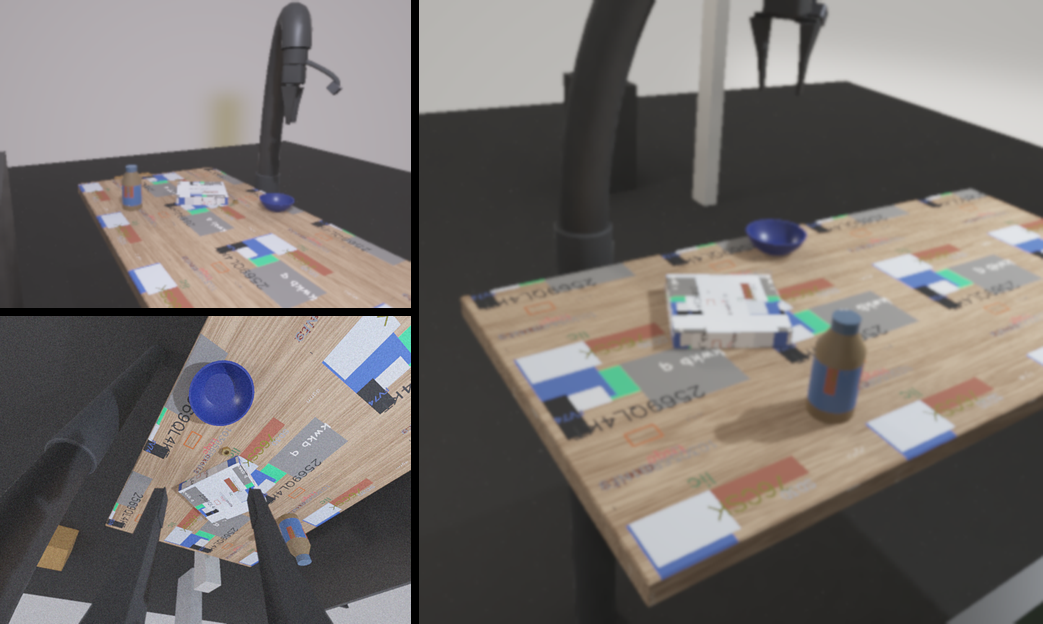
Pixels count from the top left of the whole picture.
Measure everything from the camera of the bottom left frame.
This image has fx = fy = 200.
Tell me how far into the scene the surface at <263, 457> sits, measured from the camera.
[a] 0.957 m
[b] 0.623 m
[c] 0.405 m
-> [c]
In this image, which is closer: the nut near <228, 452> or the bottle near <295, 538>?
[a] the bottle
[b] the nut
-> [b]
is the box near <220, 490> further away than 0.9 m from cam
[a] Yes
[b] No
-> [b]
Along the viewing direction, how far away is the surface at <382, 446>?
[a] 2.023 m
[b] 0.678 m
[c] 0.392 m
[d] 1.171 m
-> [c]
Where along the depth axis is the surface at <157, 389>, counting from the camera?
[a] 1.230 m
[b] 0.692 m
-> [a]
Hey, which is nearer the camera, the surface at <406, 410> or the surface at <329, 595>?
[a] the surface at <406, 410>
[b] the surface at <329, 595>
-> [a]
The surface at <157, 389> from the nut near <228, 452>, distance?
[a] 0.217 m
[b] 1.014 m
[c] 0.470 m
-> [b]
